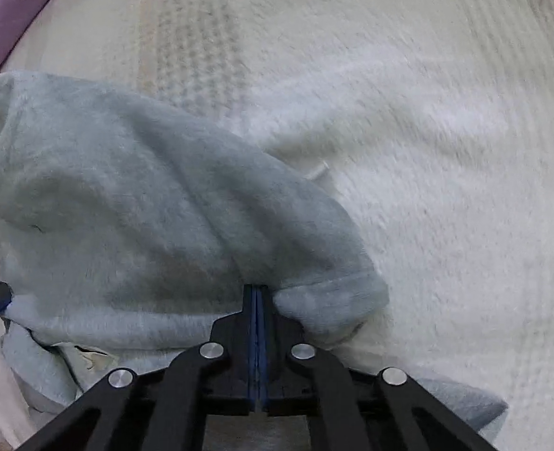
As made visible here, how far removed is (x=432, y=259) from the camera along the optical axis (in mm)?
119

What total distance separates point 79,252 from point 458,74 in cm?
22.5

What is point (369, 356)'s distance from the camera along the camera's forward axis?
125mm

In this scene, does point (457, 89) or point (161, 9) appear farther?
point (161, 9)

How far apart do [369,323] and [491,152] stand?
10.0 cm

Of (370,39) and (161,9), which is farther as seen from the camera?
(161,9)

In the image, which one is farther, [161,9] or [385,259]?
[161,9]

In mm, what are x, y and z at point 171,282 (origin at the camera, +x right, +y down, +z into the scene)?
(-49, 27, 128)

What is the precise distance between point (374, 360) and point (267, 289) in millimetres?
66

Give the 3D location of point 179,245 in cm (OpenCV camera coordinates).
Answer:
(-4.2, 0.9, 12.2)

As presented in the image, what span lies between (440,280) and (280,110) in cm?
11.3

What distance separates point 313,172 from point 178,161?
0.062m

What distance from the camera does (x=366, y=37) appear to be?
120 mm

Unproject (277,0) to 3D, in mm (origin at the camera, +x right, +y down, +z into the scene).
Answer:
(3, -130, 132)

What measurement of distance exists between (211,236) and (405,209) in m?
0.086

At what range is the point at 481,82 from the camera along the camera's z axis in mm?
104

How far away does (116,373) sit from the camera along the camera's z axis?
0.063 metres

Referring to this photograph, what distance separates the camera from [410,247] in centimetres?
12.2

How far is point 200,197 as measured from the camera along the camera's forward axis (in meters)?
0.120

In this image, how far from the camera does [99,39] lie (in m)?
0.179

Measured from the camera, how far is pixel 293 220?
4.40 inches
